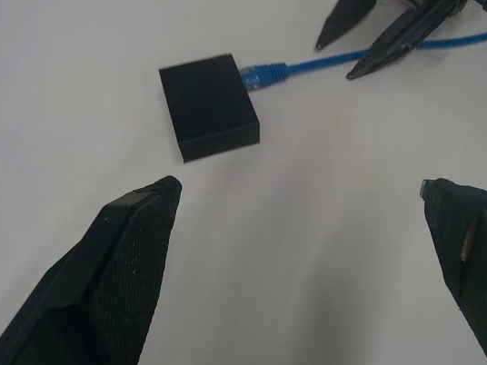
I'm wondering whether the small black box at 214,120 is less wide than 20 mm. No.
I'd like the distance from the camera to the small black box at 214,120. Tell me briefly. That's 186 mm.
